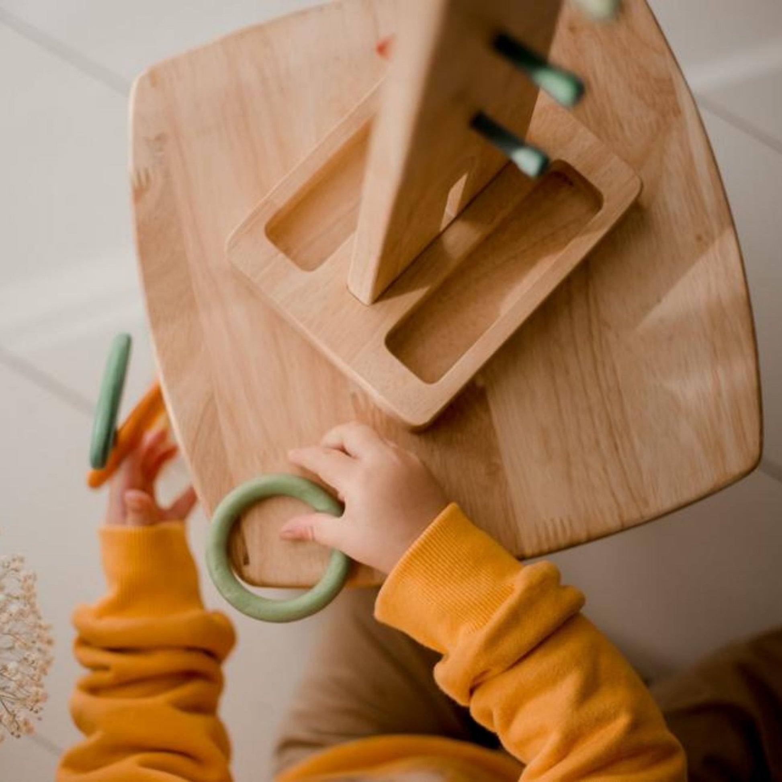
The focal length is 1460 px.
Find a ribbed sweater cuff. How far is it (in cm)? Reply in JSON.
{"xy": [447, 582], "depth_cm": 70.8}
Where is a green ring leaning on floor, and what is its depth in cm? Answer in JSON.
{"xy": [227, 572], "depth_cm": 72.7}
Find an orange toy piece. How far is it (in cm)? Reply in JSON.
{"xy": [130, 434], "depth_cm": 86.7}
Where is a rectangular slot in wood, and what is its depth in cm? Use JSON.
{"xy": [493, 276], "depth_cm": 73.3}
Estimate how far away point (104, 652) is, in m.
0.797
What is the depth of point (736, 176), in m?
1.094
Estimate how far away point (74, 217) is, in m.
1.099
